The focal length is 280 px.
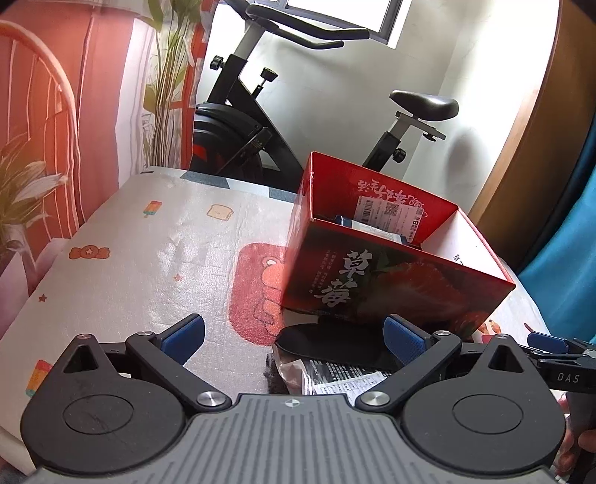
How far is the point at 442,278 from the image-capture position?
0.954ft

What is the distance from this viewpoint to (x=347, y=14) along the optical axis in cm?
92.4

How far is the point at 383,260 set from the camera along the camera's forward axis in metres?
0.28

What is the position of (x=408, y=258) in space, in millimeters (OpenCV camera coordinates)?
(122, 8, 278)

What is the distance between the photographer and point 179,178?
0.51 meters

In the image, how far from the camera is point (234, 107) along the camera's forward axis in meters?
0.82

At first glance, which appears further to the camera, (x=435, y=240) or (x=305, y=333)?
(x=435, y=240)

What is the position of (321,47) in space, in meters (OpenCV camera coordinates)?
(0.106, -0.777, 0.851)

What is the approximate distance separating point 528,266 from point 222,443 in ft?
2.85

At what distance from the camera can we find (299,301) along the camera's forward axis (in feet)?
1.08

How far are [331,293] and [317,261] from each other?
50 millimetres

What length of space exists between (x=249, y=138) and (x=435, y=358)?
901 millimetres

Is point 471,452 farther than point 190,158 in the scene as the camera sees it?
No

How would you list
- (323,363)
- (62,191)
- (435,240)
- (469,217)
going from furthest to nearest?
1. (469,217)
2. (435,240)
3. (62,191)
4. (323,363)

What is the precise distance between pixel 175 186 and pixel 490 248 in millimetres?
567

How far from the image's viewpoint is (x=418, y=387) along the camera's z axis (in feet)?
0.21

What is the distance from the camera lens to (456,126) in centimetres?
85.8

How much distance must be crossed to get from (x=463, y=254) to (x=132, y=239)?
521 mm

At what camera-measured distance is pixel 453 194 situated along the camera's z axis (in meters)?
0.85

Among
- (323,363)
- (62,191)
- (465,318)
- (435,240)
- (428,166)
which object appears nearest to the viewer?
(323,363)

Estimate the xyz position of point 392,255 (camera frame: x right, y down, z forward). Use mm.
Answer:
(103, 4, 278)

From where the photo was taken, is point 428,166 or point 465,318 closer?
point 465,318

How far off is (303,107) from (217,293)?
1001mm
